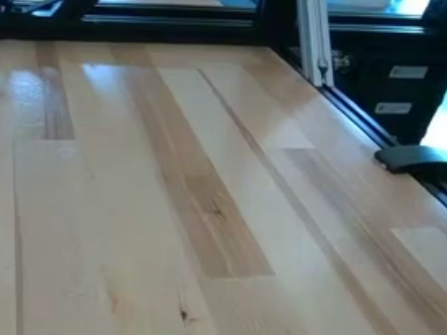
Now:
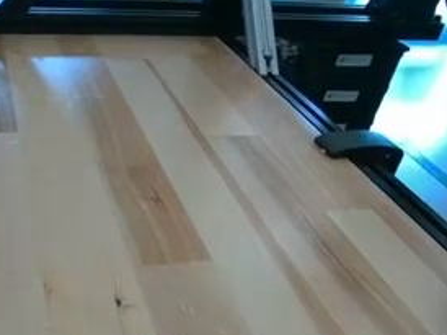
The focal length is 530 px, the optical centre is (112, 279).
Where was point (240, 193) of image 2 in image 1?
[300, 207]
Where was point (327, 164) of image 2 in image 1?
[388, 179]
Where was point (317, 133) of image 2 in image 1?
[376, 147]
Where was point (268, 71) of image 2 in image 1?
[323, 82]
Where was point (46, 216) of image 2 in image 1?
[107, 225]
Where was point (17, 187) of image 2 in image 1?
[77, 195]
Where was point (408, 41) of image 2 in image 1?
out of view
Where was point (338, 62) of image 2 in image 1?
[391, 74]
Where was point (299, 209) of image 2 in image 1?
[361, 226]
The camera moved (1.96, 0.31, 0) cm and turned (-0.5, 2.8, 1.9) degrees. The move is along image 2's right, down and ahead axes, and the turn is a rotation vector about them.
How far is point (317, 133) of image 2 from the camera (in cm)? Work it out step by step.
In image 1: (376, 147)
Lens distortion: small
Without the rotation = (376, 147) rotated by (0.5, -2.8, -1.9) degrees = (341, 137)
Disparity in x = 341 - 317 = 24 px
Pixels from centre = 341 - 112 = 229 px
Depth = (focal length * move right - pixels from centre * move ahead) / disparity = (530 * 1.96 - 229 * 0) / 24 = (1038.8 - 0) / 24 = 1038.8 / 24 = 43.3 cm
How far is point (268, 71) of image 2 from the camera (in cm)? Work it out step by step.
In image 1: (323, 82)
Lens distortion: small
Without the rotation = (323, 82) rotated by (0.5, -2.8, -1.9) degrees = (288, 74)
Disparity in x = 288 - 268 = 20 px
Pixels from centre = 288 - 112 = 176 px
Depth = (focal length * move right - pixels from centre * move ahead) / disparity = (530 * 1.96 - 176 * 0) / 20 = (1038.8 - 0) / 20 = 1038.8 / 20 = 51.9 cm
